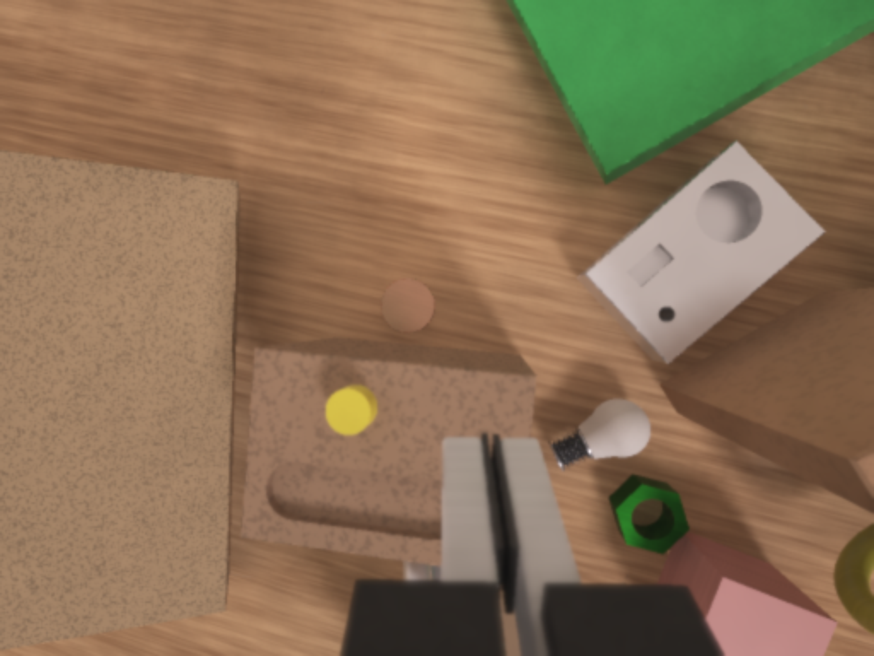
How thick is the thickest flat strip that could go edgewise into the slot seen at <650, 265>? 0.8 centimeters
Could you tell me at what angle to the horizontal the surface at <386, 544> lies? 1 degree
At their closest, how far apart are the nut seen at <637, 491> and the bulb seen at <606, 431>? 1.2 centimeters
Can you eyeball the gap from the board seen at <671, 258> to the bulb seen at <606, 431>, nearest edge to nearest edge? 2.0 centimeters
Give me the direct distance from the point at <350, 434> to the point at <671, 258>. 14.1 centimeters
